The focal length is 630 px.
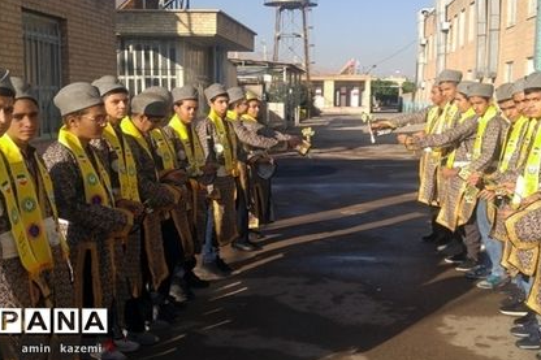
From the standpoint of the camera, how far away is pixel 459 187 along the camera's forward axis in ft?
20.7

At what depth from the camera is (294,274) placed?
21.7ft

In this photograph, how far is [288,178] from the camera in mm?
13913

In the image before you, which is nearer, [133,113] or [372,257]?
[133,113]

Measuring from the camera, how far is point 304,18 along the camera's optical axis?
51164 mm

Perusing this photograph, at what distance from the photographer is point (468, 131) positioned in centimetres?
627

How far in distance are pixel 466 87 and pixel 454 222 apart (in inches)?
54.9

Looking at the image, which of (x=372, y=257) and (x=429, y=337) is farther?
(x=372, y=257)

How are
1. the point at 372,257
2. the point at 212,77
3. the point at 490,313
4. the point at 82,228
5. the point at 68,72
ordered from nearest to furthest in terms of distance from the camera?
the point at 82,228
the point at 490,313
the point at 372,257
the point at 68,72
the point at 212,77

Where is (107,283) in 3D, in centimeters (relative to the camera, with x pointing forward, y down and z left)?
(404, 66, 102)

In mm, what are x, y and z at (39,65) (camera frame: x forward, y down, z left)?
(8362, -1482, 2977)

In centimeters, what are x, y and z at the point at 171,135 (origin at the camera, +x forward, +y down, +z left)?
(563, -39, 88)

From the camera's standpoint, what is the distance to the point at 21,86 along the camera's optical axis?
3.42 metres

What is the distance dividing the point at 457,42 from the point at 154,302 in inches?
1027

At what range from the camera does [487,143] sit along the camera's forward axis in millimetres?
5888

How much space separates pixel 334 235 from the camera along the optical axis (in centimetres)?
839

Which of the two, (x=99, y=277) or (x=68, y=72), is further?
(x=68, y=72)

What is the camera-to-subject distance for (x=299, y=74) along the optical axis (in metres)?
38.1

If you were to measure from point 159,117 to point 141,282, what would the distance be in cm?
125

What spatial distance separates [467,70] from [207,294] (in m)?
21.8

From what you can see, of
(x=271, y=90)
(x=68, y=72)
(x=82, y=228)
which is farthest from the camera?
(x=271, y=90)

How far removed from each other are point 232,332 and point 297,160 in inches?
501

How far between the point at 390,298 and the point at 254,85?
23308 millimetres
